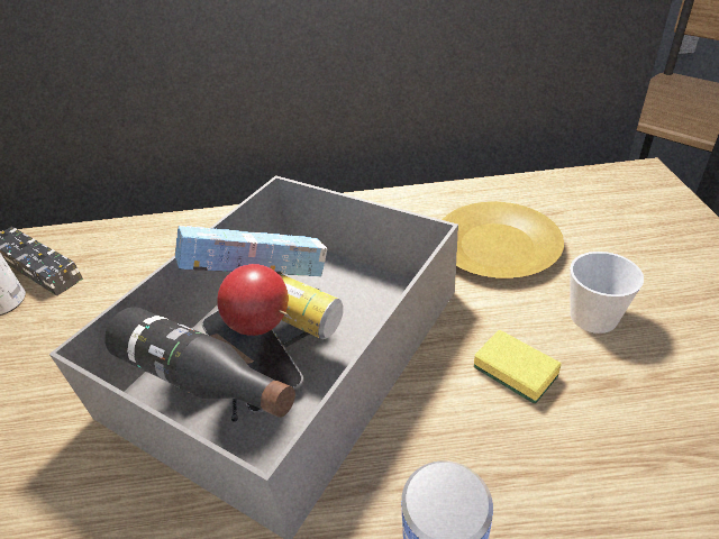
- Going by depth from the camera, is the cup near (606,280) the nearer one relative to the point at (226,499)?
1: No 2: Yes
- 1
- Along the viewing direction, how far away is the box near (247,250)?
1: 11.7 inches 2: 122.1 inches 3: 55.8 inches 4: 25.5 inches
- 4
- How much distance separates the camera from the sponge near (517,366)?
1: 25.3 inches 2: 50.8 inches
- 1
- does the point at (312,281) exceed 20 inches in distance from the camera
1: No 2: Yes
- 2
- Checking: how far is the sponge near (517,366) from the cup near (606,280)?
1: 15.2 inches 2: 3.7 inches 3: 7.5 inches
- 3
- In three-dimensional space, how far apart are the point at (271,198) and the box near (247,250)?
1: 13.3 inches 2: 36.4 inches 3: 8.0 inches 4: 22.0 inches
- 3
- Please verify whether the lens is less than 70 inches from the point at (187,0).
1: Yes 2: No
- 1
